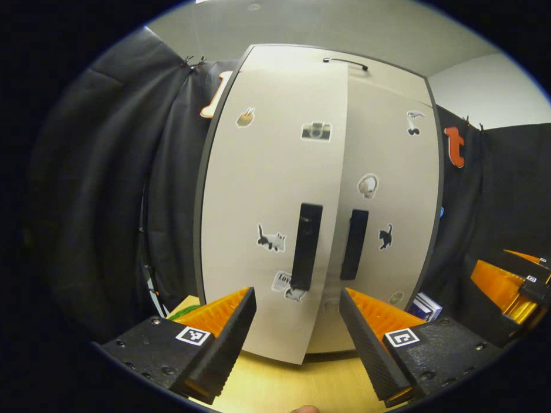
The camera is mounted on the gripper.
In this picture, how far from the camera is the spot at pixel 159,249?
69.1 cm
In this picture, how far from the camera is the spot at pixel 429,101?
25.2 cm
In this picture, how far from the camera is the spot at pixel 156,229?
68.4 cm
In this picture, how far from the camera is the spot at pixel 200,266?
30.5 cm
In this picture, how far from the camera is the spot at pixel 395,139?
26.2 cm
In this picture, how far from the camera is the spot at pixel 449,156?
52.2 cm
